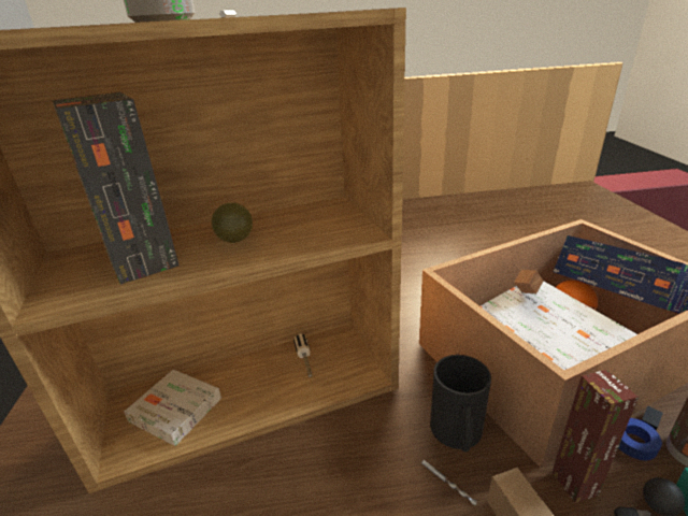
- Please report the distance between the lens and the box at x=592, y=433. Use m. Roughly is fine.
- The depth is 0.51 m.
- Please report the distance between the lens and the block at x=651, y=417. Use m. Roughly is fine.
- The depth is 0.65 m.
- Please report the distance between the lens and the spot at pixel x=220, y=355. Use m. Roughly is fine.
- The depth is 0.81 m.
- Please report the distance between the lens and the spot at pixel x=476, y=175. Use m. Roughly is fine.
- The depth is 1.49 m.
